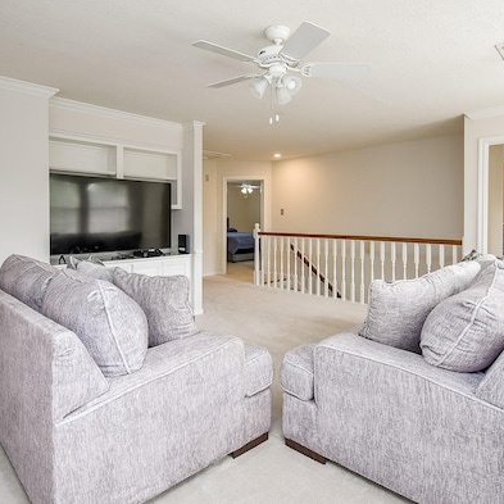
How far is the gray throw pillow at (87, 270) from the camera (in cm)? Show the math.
Edges: (66, 260), (113, 273)
Actual span: about 27.5 cm
Span in the image = sqrt((113 - 66)^2 + (273 - 260)^2) = 49 px
Focal length: about 380 px
Distance from the camera = focal length * actual span / span in the image = 380 * 27.5 / 49 = 213.3 cm
